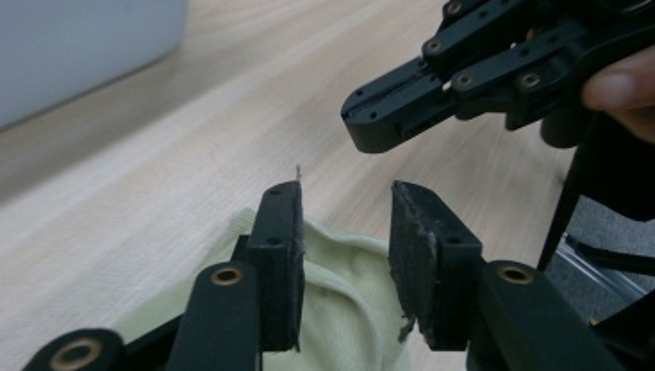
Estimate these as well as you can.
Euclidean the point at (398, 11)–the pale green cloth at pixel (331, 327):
29.0 centimeters
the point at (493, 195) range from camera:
25.3 centimeters
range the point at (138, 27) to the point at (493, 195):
22.4 centimeters
